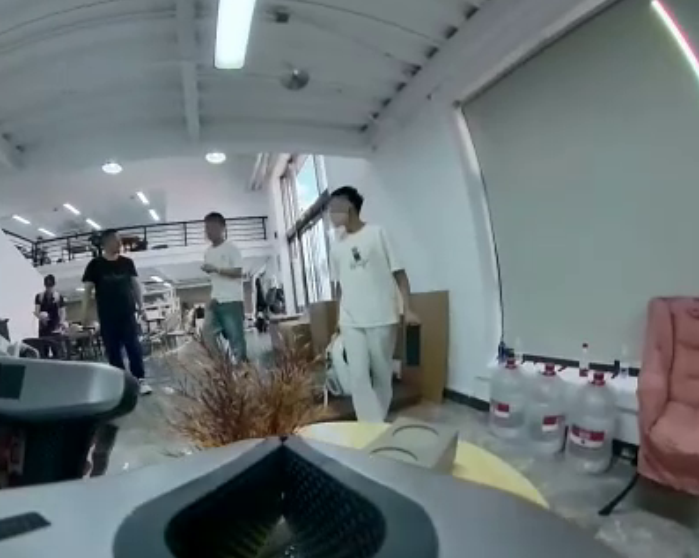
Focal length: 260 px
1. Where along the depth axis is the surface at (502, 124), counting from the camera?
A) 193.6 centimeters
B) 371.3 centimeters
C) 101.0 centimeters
A) 193.6 centimeters
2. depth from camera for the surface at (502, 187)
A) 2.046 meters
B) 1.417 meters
A) 2.046 meters
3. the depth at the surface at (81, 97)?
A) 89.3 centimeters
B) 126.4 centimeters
B) 126.4 centimeters
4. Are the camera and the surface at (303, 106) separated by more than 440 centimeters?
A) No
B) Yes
A) No
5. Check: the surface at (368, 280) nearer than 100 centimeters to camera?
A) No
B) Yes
A) No
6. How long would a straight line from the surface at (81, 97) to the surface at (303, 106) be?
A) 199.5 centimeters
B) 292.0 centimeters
A) 199.5 centimeters
